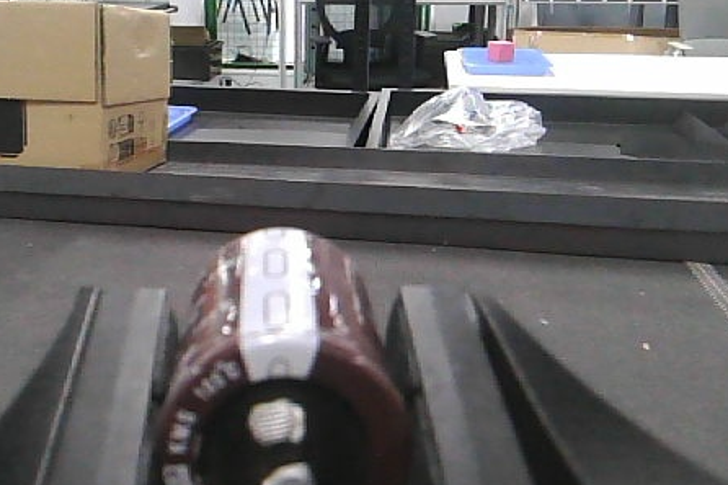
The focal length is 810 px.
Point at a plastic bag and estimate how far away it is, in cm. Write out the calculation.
Position in the image: (456, 120)
Edge pixels: (408, 116), (540, 122)
Size in the image = √((540 - 408)² + (122 - 116)²) = 132 px
Physical size ≈ 25.3 cm
Distance from the camera = focal length × physical size / size in the image = 810 × 25.3 / 132 = 155.2 cm
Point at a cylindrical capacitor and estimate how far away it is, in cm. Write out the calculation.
Position in the image: (286, 443)
Edge pixels: (170, 387), (394, 387)
Size in the image = 394 - 170 = 224 px
Physical size ≈ 2.5 cm
Distance from the camera = focal length × physical size / size in the image = 810 × 2.5 / 224 = 9.0 cm
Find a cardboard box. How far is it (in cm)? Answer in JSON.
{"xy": [43, 84], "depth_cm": 103.9}
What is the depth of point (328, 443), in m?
0.088
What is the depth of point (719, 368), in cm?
71.4
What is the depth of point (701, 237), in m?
0.912
